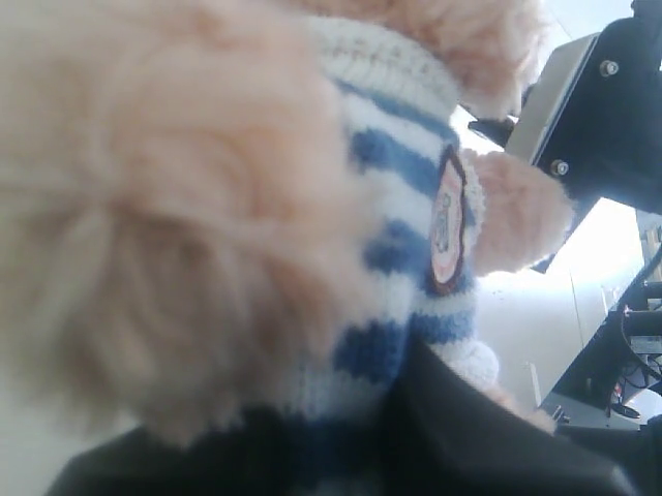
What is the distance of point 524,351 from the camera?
601mm

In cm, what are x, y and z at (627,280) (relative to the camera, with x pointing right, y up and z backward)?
(73.2, -13.6, -126.3)

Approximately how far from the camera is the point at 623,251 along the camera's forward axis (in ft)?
4.188

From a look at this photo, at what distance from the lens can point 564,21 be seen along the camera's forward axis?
3.674ft

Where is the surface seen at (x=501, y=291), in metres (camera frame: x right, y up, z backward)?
(0.193, -0.075, -0.575)

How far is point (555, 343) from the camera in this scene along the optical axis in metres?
0.705

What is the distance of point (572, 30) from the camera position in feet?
3.739

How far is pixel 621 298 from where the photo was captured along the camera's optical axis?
114.9 cm

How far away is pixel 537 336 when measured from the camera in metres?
0.646

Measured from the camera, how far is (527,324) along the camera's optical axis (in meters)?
0.624

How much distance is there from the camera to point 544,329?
2.222 feet
